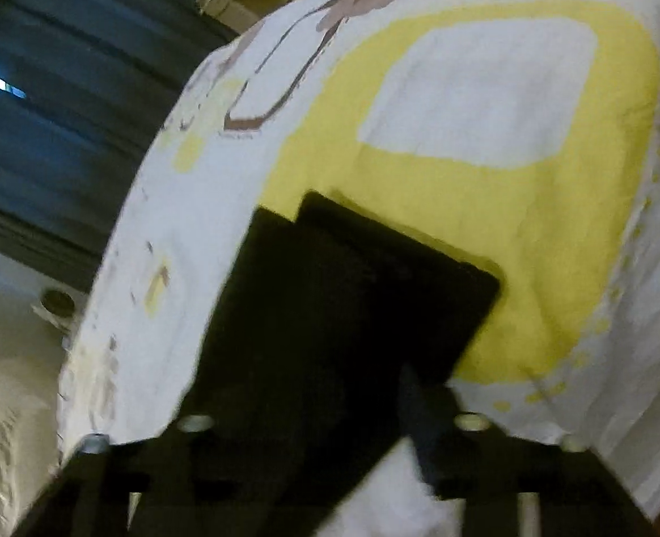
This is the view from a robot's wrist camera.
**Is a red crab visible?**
No

